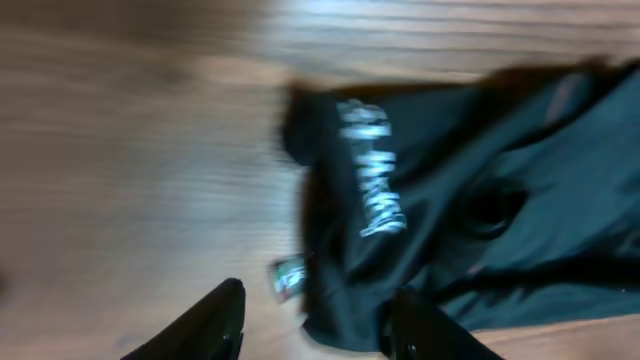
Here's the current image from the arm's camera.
depth of the point at column 185, row 109
A) 6.0 centimetres
B) 12.1 centimetres
B

what is distance of the point at column 362, row 180 to the camera
A) 5.8 centimetres
B) 43.5 centimetres
C) 22.2 centimetres
D) 11.3 centimetres
D

Where along the depth axis is the point at column 183, row 34, counting from the camera?
A) 10.8 centimetres
B) 5.3 centimetres
C) 21.9 centimetres
D) 2.6 centimetres
A

What's farther from the viewpoint: the point at column 460, row 55 or the point at column 126, row 37?
A) the point at column 126, row 37
B) the point at column 460, row 55
B

Estimate the true distance between the point at column 423, row 31 and the point at column 352, row 73.
A) 26.8 centimetres
B) 6.2 centimetres
C) 3.0 centimetres
D) 12.9 centimetres
C

Camera-to-point at column 423, row 31 range?
A) 12.0 centimetres
B) 21.6 centimetres
A

